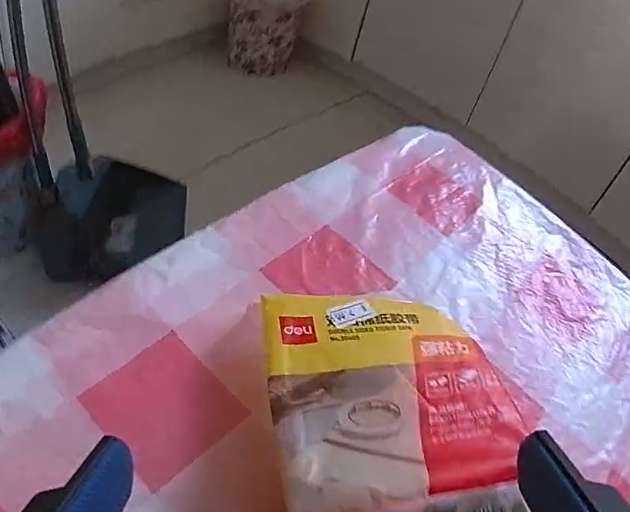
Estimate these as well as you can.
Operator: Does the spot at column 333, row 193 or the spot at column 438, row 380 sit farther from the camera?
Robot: The spot at column 333, row 193
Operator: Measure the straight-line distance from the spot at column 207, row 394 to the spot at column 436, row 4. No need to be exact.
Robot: 105 cm
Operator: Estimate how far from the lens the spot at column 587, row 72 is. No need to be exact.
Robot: 82 cm
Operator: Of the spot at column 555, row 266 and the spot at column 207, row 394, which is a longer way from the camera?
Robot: The spot at column 555, row 266
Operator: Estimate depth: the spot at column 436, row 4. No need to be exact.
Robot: 96 cm
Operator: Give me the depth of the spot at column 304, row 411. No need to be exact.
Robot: 17 cm
